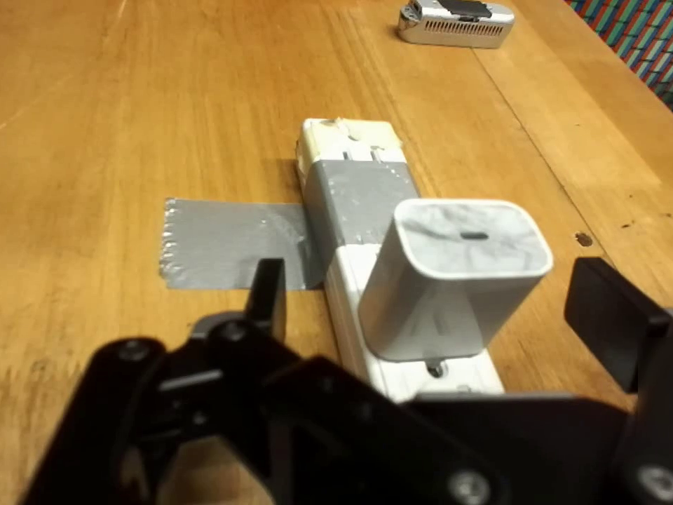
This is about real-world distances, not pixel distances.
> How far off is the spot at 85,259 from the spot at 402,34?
approximately 0.269 m
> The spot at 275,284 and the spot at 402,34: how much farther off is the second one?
approximately 0.229 m
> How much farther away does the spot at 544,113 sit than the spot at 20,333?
approximately 0.170 m
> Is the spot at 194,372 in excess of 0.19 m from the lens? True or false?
false
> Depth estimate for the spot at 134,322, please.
approximately 0.182 m
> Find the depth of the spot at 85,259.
approximately 0.194 m
